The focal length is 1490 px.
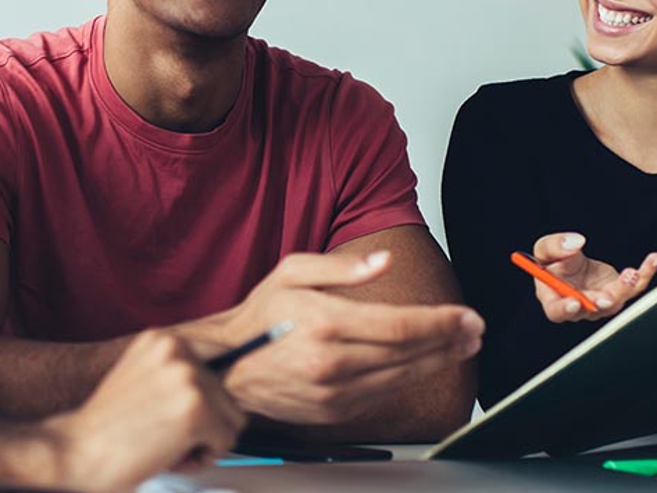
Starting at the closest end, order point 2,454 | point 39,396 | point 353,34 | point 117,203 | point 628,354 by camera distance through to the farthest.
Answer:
1. point 2,454
2. point 628,354
3. point 39,396
4. point 117,203
5. point 353,34

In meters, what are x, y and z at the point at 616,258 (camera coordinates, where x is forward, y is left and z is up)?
(2.06, -0.38, -0.02)

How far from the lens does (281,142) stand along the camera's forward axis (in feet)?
6.62

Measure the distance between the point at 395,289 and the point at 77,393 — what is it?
0.49 m

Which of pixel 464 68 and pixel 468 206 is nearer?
pixel 468 206

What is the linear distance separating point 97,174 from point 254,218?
0.70ft

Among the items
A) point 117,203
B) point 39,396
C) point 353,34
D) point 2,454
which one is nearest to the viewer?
point 2,454

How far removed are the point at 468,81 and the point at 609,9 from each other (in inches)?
77.1

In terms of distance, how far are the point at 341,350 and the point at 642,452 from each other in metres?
0.45

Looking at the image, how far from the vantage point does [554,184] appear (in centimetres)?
211

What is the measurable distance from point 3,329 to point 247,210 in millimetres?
370

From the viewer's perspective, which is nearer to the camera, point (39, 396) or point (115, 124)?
point (39, 396)

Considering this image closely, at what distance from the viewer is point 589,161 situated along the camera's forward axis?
2.13 meters

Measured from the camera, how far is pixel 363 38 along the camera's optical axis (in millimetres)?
4024

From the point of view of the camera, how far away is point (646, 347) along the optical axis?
1.21 metres

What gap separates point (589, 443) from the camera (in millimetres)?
1463

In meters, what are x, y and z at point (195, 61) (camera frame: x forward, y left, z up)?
(1.97, 0.18, 0.25)

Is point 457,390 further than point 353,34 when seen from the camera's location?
No

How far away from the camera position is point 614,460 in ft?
4.57

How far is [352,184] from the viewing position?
201 centimetres

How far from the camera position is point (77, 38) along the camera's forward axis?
6.67 ft

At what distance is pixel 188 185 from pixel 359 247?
0.77 feet

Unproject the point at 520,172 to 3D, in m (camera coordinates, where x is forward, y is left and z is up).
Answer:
(2.08, -0.26, 0.10)
